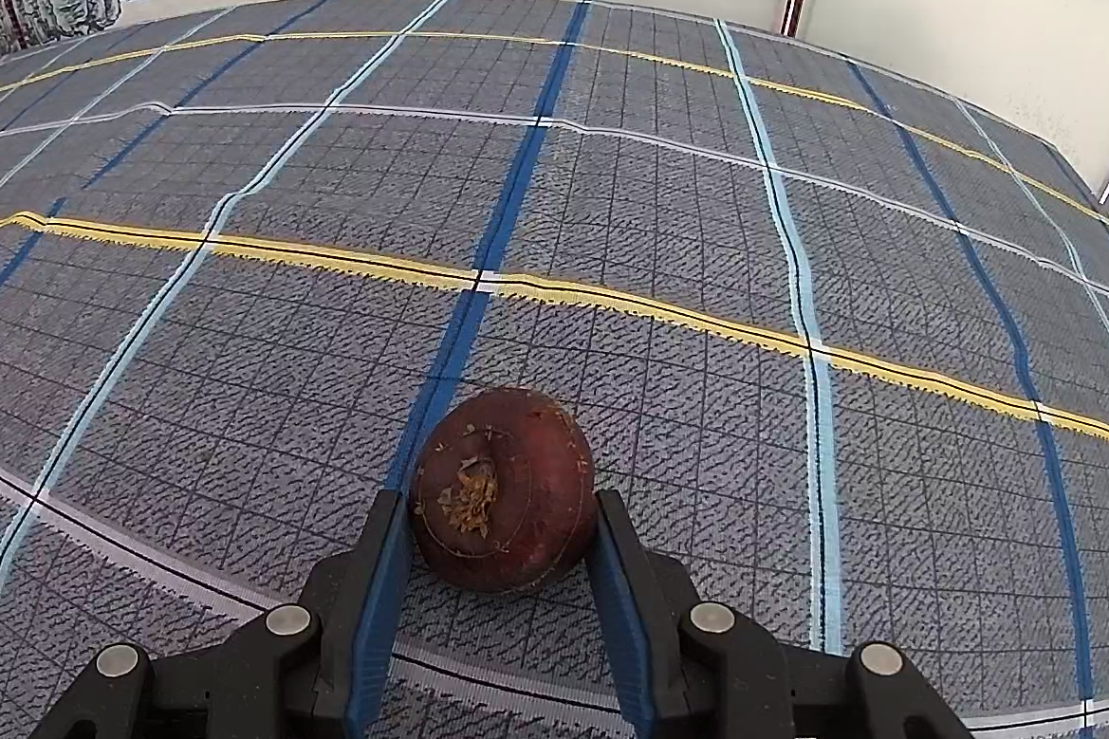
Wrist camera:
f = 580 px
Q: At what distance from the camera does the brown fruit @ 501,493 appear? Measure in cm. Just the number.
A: 10.5
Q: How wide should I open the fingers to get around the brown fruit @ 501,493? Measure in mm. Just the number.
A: 36
